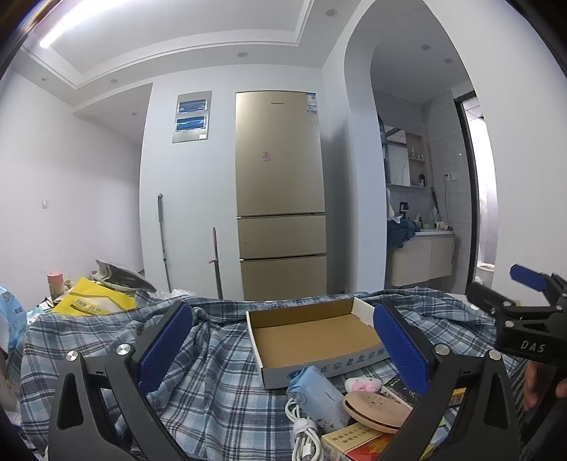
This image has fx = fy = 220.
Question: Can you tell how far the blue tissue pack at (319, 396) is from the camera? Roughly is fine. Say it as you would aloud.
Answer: seventeen centimetres

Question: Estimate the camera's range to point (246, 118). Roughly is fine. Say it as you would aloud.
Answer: one hundred seventeen centimetres

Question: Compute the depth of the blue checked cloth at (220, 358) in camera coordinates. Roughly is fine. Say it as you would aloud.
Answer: thirty centimetres

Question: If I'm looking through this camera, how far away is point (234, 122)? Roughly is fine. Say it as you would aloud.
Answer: one hundred sixty-three centimetres

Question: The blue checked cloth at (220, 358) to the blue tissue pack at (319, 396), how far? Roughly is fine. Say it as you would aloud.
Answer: nineteen centimetres

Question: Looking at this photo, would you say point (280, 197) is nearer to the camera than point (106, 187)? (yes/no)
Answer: yes

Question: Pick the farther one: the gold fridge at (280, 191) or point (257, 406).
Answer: the gold fridge at (280, 191)

